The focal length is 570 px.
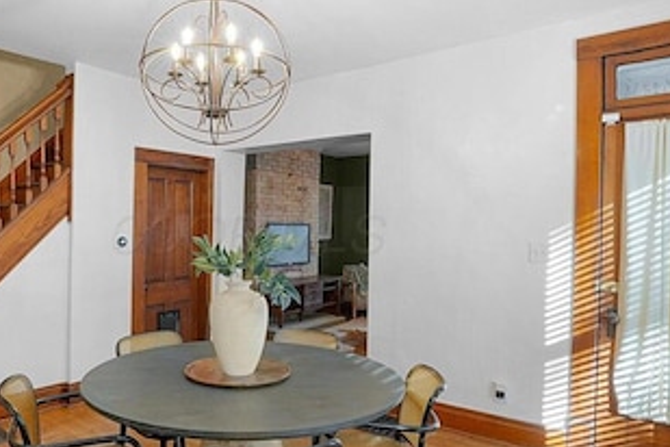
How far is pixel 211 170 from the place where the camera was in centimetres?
543

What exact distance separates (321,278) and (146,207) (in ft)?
13.2

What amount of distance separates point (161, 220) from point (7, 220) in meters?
1.39

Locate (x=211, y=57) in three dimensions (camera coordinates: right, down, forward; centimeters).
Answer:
(-53, -69, 231)

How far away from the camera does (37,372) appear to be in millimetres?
4034

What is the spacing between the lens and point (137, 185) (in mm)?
4737

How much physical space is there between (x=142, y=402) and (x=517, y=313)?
2.68m

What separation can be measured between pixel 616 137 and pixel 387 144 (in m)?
1.51

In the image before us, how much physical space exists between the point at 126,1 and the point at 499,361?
3.24 meters

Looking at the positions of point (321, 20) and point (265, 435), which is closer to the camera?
point (265, 435)

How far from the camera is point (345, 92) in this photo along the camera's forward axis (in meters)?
4.70

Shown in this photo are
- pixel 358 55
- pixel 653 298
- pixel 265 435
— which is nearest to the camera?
pixel 265 435

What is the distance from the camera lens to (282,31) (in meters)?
3.74

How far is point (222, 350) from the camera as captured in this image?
2.24 metres

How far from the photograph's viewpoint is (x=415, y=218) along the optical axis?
431 centimetres

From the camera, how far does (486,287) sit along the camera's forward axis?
4.00 metres

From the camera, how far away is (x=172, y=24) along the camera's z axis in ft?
11.6

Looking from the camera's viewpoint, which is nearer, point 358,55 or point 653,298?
point 653,298

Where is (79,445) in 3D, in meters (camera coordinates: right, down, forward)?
(-0.92, 0.79, 1.88)

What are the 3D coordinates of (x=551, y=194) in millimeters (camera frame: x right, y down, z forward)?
(1309, -180, 3804)

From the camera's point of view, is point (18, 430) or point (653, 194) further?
point (653, 194)

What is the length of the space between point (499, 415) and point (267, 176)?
13.8 ft

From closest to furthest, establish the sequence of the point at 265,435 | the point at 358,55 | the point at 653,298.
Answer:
the point at 265,435 < the point at 653,298 < the point at 358,55
